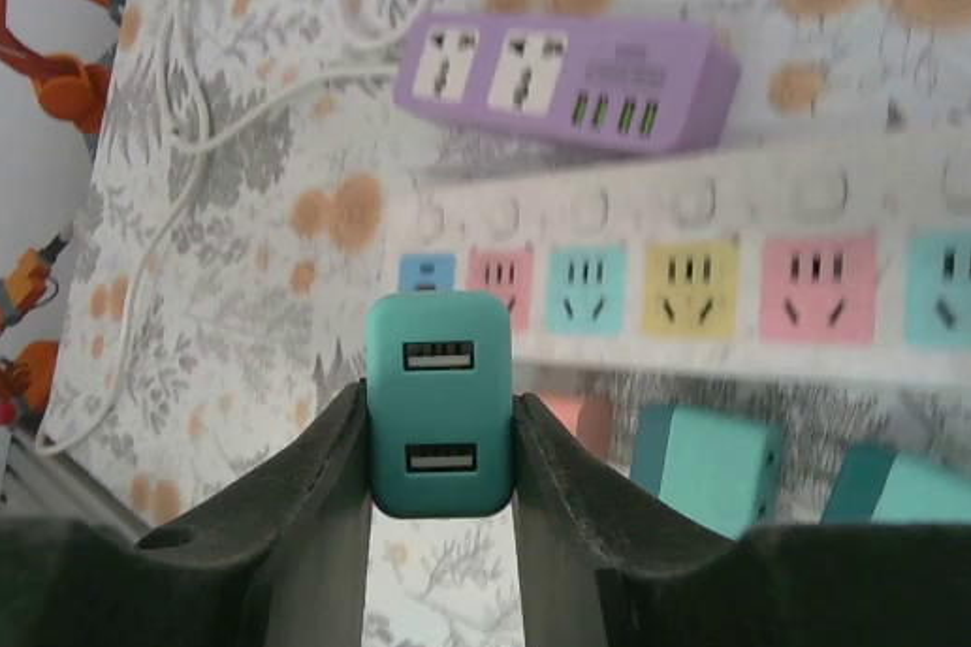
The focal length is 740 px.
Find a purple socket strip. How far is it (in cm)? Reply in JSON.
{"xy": [644, 87], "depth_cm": 27.7}
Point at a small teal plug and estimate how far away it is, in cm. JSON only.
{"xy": [887, 488], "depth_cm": 21.6}
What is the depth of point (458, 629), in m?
0.347
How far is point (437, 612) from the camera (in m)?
0.357
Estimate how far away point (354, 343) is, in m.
0.414
